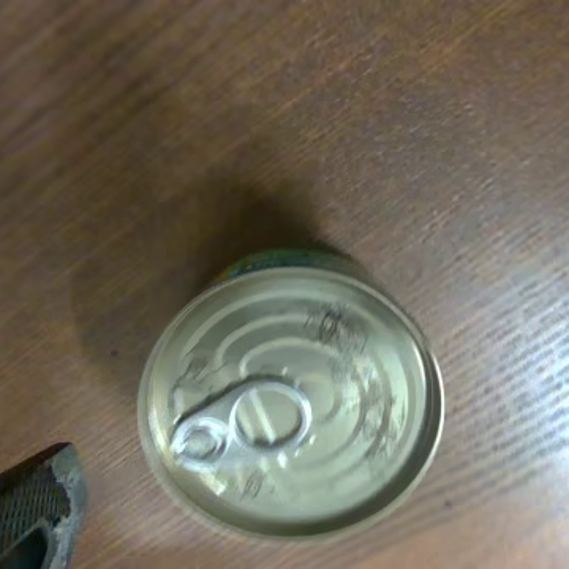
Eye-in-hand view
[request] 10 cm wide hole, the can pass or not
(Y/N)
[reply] Y
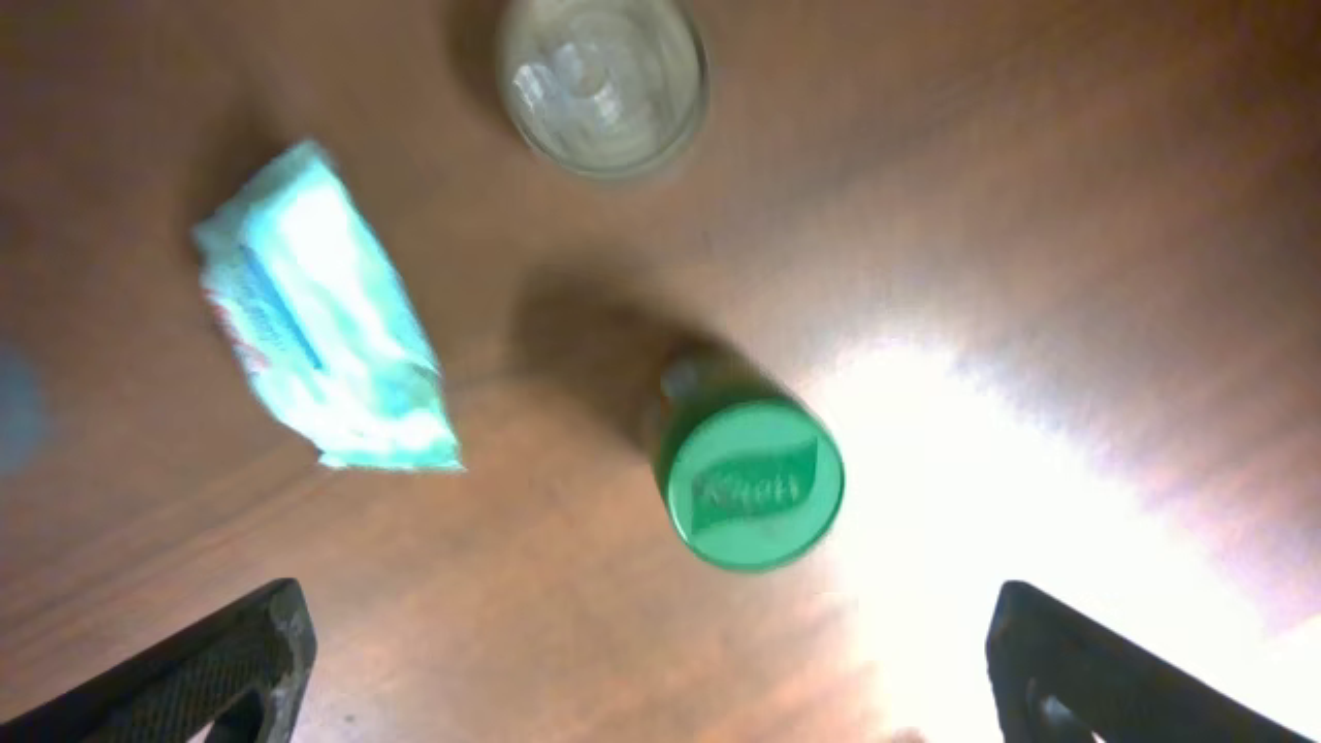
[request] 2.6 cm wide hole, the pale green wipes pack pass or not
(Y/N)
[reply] N
